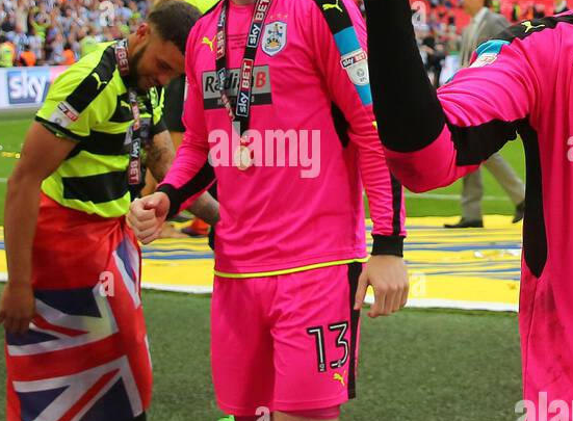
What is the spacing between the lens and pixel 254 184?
135 inches

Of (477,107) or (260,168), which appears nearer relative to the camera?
(477,107)

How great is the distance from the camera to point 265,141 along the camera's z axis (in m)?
3.42

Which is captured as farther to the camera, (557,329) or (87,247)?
(87,247)

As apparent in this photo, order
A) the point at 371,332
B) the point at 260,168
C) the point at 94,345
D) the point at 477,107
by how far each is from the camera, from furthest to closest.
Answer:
the point at 371,332 > the point at 94,345 > the point at 260,168 > the point at 477,107

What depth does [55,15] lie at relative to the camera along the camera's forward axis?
2957 cm

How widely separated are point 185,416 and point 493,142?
3.82m

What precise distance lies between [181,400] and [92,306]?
6.38ft

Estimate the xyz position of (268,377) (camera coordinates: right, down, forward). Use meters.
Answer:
(-0.05, 0.50, 3.40)

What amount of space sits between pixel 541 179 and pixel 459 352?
4.39m

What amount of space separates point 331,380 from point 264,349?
250 mm

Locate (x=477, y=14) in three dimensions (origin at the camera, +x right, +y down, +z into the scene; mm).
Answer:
(1747, -1796, 10456)

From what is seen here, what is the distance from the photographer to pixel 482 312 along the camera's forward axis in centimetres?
733

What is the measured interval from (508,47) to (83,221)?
2.21 meters

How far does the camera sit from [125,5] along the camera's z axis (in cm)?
3323

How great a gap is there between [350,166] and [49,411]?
1.38m

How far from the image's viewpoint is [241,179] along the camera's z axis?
3456 mm

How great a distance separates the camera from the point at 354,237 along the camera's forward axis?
350 cm

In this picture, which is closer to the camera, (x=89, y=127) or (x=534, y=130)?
(x=534, y=130)

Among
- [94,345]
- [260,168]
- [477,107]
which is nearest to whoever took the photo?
[477,107]

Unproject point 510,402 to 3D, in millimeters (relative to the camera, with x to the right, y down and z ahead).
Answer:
(1104, 950, 5678)

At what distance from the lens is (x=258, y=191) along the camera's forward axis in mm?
3430

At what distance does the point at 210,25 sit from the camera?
363cm
